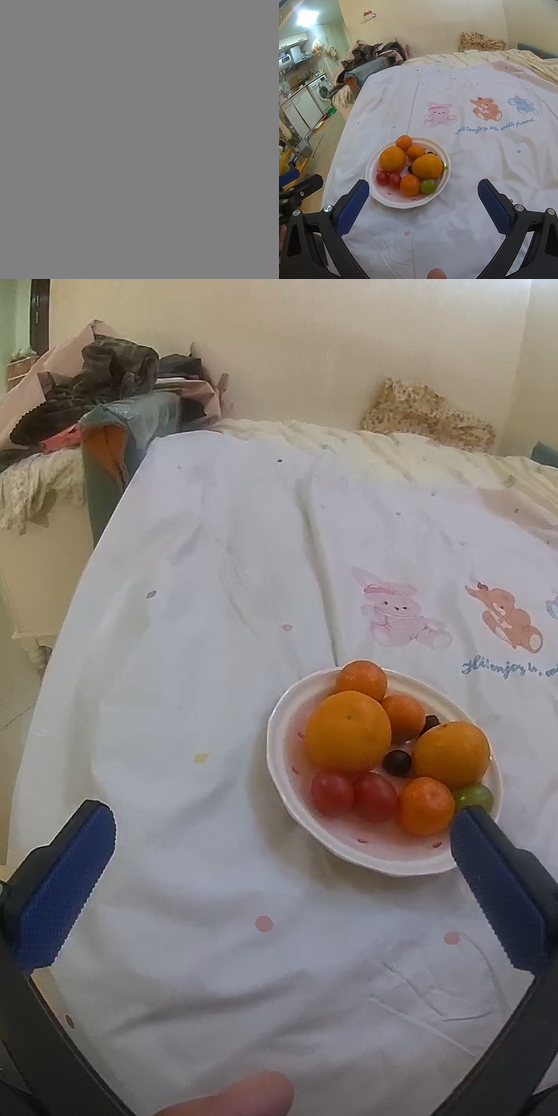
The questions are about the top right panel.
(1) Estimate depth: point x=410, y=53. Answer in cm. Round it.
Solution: about 124 centimeters
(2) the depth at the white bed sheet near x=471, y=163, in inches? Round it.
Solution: about 11 inches
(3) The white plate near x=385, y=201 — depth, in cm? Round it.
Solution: about 23 centimeters
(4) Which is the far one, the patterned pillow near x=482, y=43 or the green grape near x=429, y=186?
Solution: the patterned pillow
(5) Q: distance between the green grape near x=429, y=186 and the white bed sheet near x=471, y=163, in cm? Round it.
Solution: about 11 centimeters
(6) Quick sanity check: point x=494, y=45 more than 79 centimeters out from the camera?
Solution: yes
